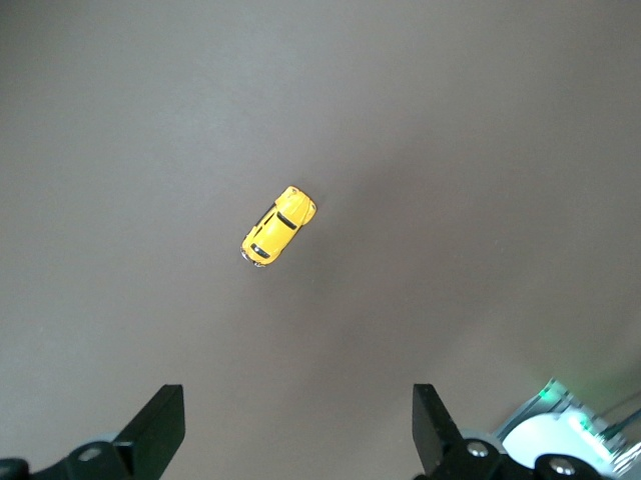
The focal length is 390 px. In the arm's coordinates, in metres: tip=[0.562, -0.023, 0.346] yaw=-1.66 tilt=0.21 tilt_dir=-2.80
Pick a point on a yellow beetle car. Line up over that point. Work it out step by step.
Yellow beetle car: at (292, 210)
Spot straight below the gripper: (290, 221)
Error right in the image ≈ 0.003 m
Error up in the image ≈ 0.013 m
Image right, in the arm's axes = (cos(yaw), sin(yaw)) = (cos(-1.66), sin(-1.66)) = (-0.089, -0.996)
Image up, in the arm's axes = (-sin(yaw), cos(yaw)) = (0.996, -0.089)
Move = error right × image right + error up × image up = 0.003 × (-0.089, -0.996) + 0.013 × (0.996, -0.089) = (0.013, -0.004) m
New position = tip + move = (0.562, -0.023) + (0.013, -0.004) = (0.575, -0.027) m
Distance to move = √(0.013² + (-0.004)²) = 0.014 m
Lined up to begin with (within 0.02 m)? 0.014 < 0.02, so yes
